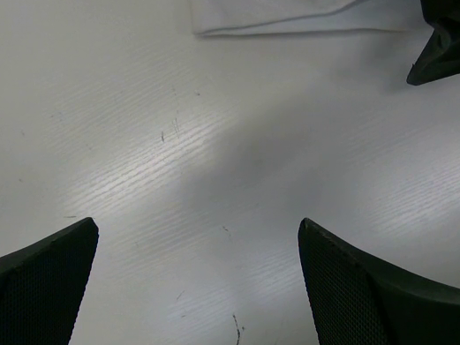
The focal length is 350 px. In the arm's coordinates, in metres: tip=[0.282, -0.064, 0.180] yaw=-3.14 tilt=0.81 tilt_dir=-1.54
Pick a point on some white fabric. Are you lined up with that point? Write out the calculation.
White fabric: pixel (231, 0)
Going straight down, the gripper lands at: (209, 189)
Error right in the picture ~ 0.017 m
Error up in the picture ~ 0.164 m
Picture right, in the arm's axes = (cos(yaw), sin(yaw)) = (cos(-3.14), sin(-3.14)) = (-1.000, -0.002)
Picture up, in the arm's axes = (-sin(yaw), cos(yaw)) = (0.002, -1.000)
Move = error right * picture right + error up * picture up = 0.017 * (-1.000, -0.002) + 0.164 * (0.002, -1.000) = (-0.017, -0.164) m
Goal = tip + move = (0.282, -0.064) + (-0.017, -0.164) = (0.265, -0.228) m
Distance to move = sqrt((-0.017)**2 + (-0.164)**2) = 0.165 m
Lined up (within 0.02 m)? 0.165 >= 0.02, so no
